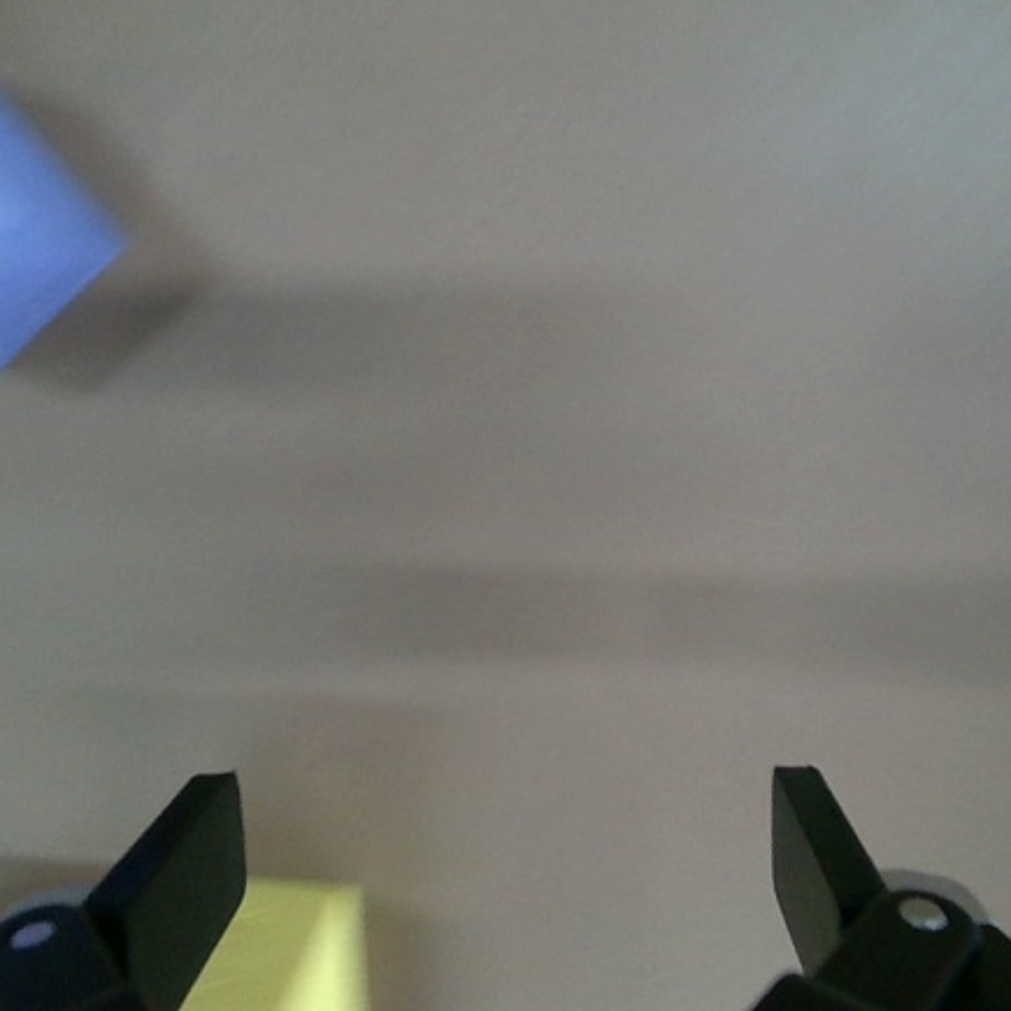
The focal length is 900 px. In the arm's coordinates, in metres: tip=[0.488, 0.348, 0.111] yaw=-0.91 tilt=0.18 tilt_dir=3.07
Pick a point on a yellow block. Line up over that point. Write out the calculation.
Yellow block: pixel (291, 954)
Going straight down, the gripper lands at: (573, 561)
Gap right in the image ≈ -0.086 m
Gap up in the image ≈ -0.118 m
Image right, in the arm's axes = (cos(yaw), sin(yaw)) = (cos(-0.91), sin(-0.91)) = (0.614, -0.790)
Image up, in the arm's axes = (-sin(yaw), cos(yaw)) = (0.790, 0.614)
Move = gap right · image right + gap up · image up = -0.086 · (0.614, -0.790) + (-0.118) · (0.790, 0.614) = (-0.146, -0.005) m
New position = tip + move = (0.488, 0.348) + (-0.146, -0.005) = (0.342, 0.343) m
Distance to move = √((-0.146)² + (-0.005)²) = 0.146 m
Lined up to begin with (within 0.02 m)? 0.146 ≥ 0.02, so no
